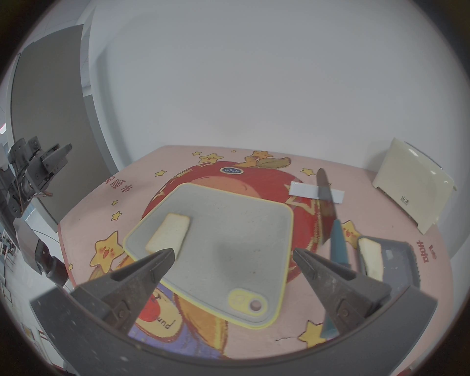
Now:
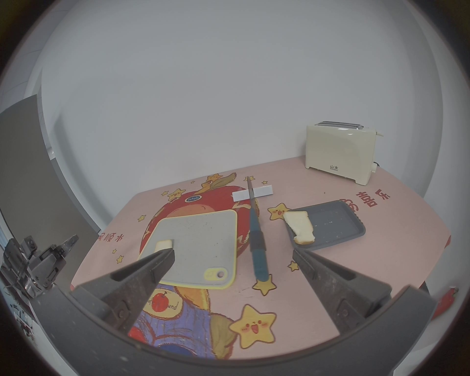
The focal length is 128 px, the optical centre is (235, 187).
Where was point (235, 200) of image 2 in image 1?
[291, 192]
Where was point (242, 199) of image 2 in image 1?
[301, 196]
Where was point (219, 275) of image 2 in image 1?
[253, 306]
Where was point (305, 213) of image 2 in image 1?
[379, 246]
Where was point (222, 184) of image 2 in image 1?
[273, 166]
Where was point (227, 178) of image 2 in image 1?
[279, 161]
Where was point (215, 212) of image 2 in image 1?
[260, 200]
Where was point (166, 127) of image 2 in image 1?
[223, 77]
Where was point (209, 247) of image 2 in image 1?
[245, 252]
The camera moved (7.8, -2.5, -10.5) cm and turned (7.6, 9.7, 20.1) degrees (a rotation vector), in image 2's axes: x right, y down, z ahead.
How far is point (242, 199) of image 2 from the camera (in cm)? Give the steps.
Match in image 1: (301, 196)
Lens distortion: too large to triangulate
Estimated depth: about 36.8 cm
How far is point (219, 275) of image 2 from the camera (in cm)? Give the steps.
Match in image 1: (253, 306)
Lens distortion: too large to triangulate
Estimated depth: about 20.2 cm
